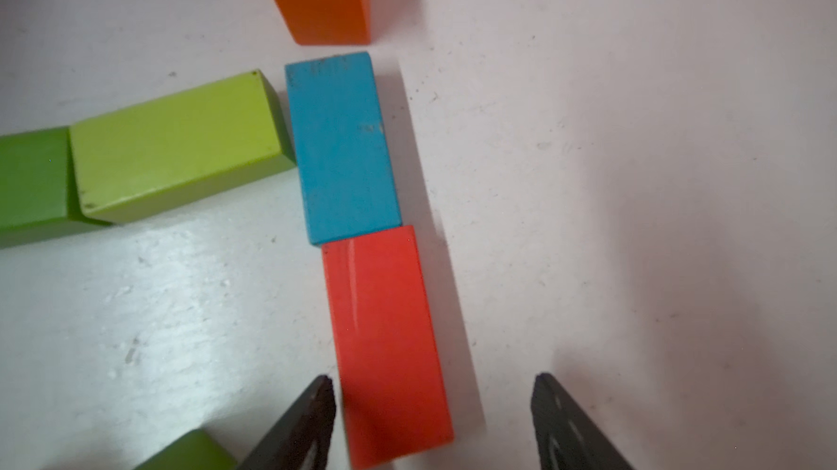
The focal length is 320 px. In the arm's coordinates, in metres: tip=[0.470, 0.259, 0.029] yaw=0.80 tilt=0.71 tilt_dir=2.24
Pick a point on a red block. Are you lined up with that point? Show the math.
Red block: at (387, 345)
Going straight down, the gripper lands at: (439, 391)
Offset right in the picture ≈ -0.016 m
Offset up in the picture ≈ 0.012 m
Picture right, in the arm's axes = (cos(yaw), sin(yaw)) = (cos(0.80), sin(0.80)) = (0.697, 0.717)
Picture up, in the arm's axes = (-sin(yaw), cos(yaw)) = (-0.717, 0.697)
Move = offset right × picture right + offset up × picture up = -0.016 × (0.697, 0.717) + 0.012 × (-0.717, 0.697) = (-0.020, -0.003) m
Target = tip + move = (0.470, 0.259) + (-0.020, -0.003) = (0.450, 0.256) m
Length of the move = √((-0.020)² + (-0.003)²) = 0.02022 m
Lined up (within 0.02 m)? 0.02022 ≥ 0.02, so no
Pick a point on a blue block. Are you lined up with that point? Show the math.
Blue block: at (343, 144)
Going straight down, the gripper lands at: (439, 391)
Offset right in the picture ≈ -0.033 m
Offset up in the picture ≈ 0.071 m
Picture right, in the arm's axes = (cos(yaw), sin(yaw)) = (cos(0.80), sin(0.80)) = (0.697, 0.717)
Picture up, in the arm's axes = (-sin(yaw), cos(yaw)) = (-0.717, 0.697)
Move = offset right × picture right + offset up × picture up = -0.033 × (0.697, 0.717) + 0.071 × (-0.717, 0.697) = (-0.074, 0.026) m
Target = tip + move = (0.470, 0.259) + (-0.074, 0.026) = (0.396, 0.285) m
Length of the move = √((-0.074)² + 0.026²) = 0.078 m
Lined up (within 0.02 m)? 0.078 ≥ 0.02, so no
